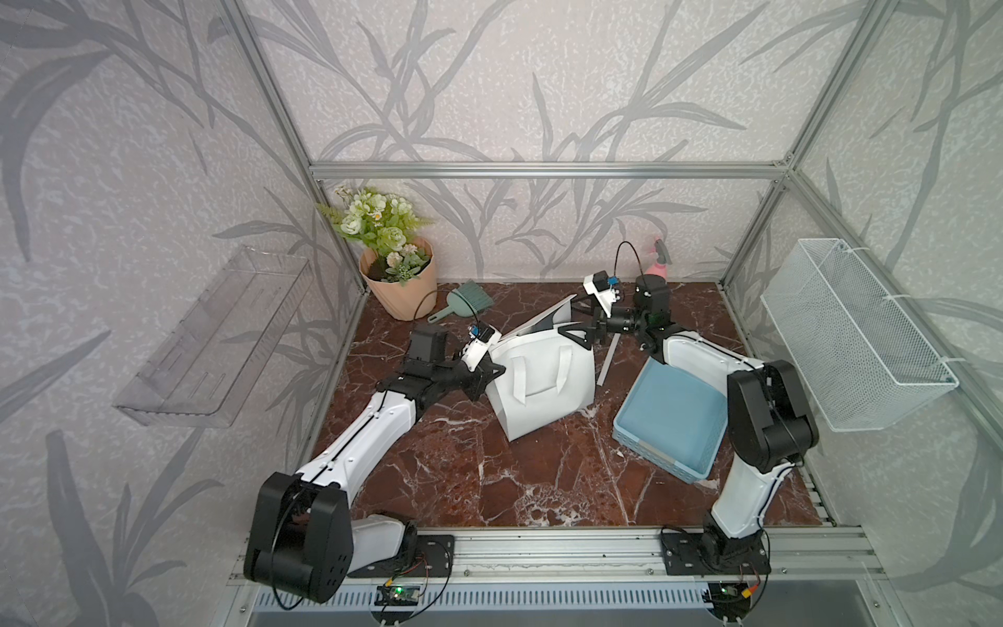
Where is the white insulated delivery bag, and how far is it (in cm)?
(547, 376), 84.7 cm
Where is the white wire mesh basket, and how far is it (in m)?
(852, 344), 0.648 m
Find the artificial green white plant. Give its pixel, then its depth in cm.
(397, 258), 101.2 cm
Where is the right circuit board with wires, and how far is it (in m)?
(734, 598), 0.726 m
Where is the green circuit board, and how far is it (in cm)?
(386, 595), 71.4 cm
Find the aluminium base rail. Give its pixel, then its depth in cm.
(643, 572), 74.6 cm
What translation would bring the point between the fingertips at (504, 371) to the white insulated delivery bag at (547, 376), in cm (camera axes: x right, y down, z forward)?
9.2, 1.5, 2.5
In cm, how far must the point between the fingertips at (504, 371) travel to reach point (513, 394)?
5.3
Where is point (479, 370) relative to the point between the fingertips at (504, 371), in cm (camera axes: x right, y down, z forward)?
-4.4, -1.4, -8.5
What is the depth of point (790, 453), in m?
0.512
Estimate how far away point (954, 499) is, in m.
0.616
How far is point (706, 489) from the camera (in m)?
0.832
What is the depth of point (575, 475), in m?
0.855
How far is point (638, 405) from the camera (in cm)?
96.9
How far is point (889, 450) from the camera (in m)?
0.726
